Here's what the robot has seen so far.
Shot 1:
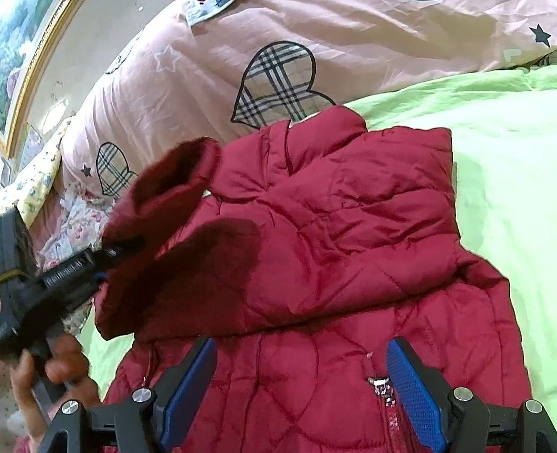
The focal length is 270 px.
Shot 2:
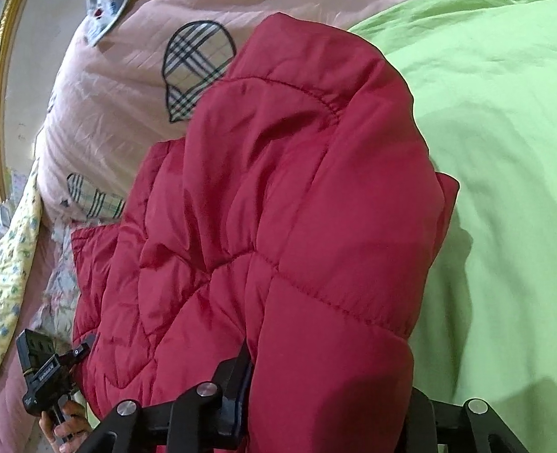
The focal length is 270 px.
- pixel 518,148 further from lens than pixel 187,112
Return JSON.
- {"estimate": false}
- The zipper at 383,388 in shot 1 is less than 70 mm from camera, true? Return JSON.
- {"estimate": false}
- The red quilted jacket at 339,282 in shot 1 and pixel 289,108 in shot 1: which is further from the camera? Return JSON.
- {"estimate": "pixel 289,108 in shot 1"}
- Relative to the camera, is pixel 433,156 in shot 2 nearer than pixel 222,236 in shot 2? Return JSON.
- {"estimate": false}
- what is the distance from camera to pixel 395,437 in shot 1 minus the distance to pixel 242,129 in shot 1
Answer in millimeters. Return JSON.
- {"estimate_mm": -380}
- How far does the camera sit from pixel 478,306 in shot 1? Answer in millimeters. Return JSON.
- {"estimate_mm": 141}
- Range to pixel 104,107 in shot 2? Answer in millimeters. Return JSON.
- {"estimate_mm": 378}
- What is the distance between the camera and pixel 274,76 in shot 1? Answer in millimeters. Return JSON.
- {"estimate_mm": 414}
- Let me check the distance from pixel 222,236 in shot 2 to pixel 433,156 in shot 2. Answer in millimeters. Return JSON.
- {"estimate_mm": 153}
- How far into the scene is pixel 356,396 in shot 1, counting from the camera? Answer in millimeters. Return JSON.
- {"estimate_mm": 152}
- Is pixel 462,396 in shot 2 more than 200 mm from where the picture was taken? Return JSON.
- {"estimate": false}
